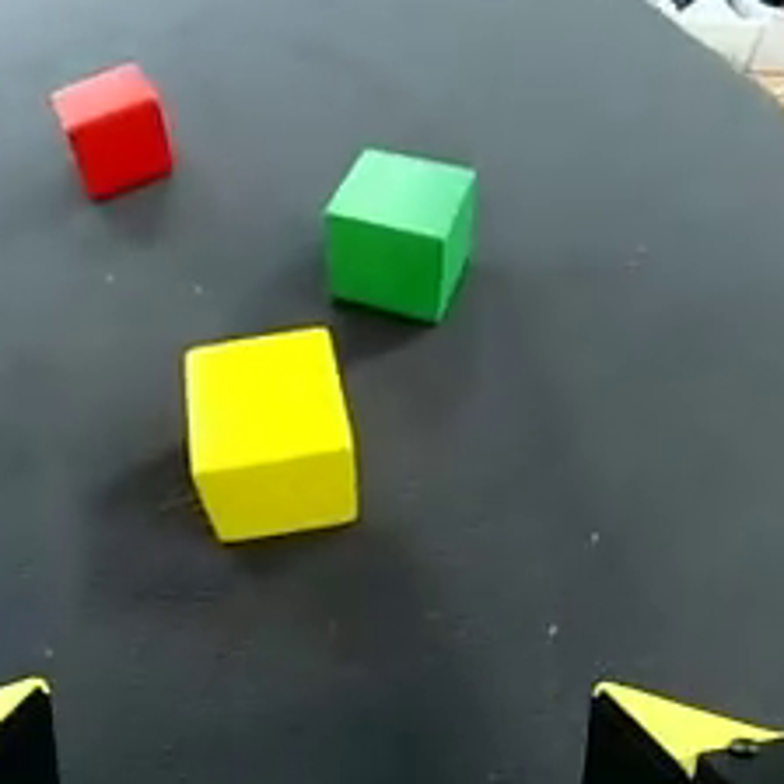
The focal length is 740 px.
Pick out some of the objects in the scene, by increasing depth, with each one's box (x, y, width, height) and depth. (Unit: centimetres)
yellow cube: [186, 329, 171, 213]; 13.8 cm
green cube: [326, 150, 150, 172]; 16.6 cm
red cube: [52, 63, 120, 137]; 20.8 cm

